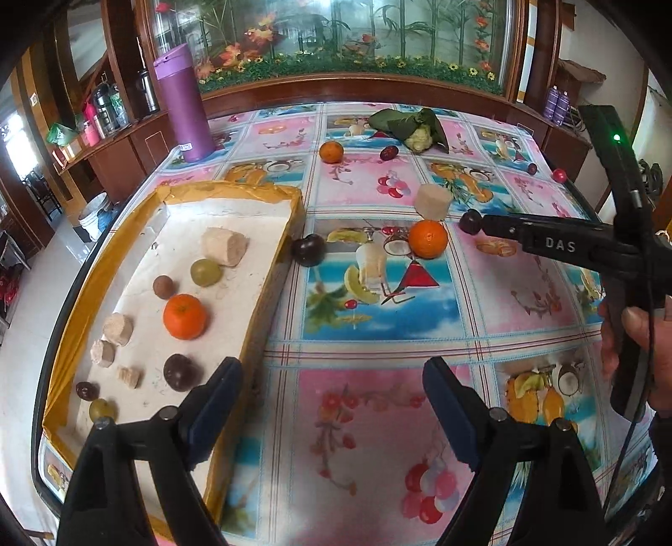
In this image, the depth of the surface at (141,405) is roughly 148 mm.
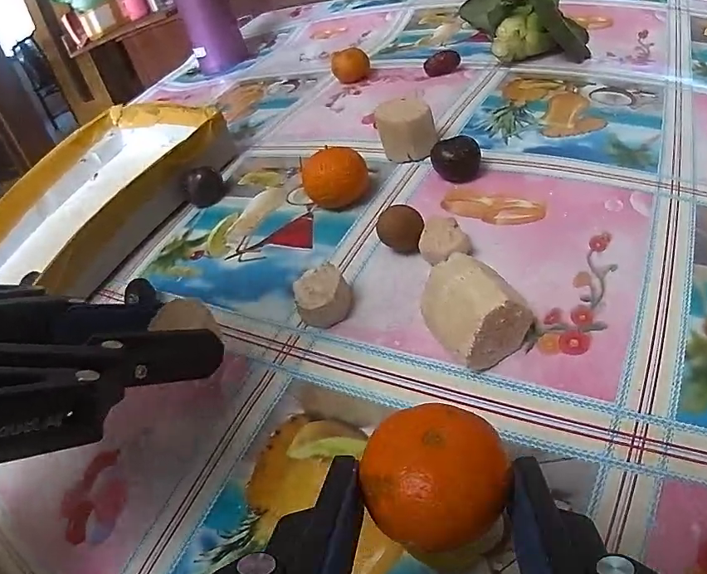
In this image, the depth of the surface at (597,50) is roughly 365 mm.
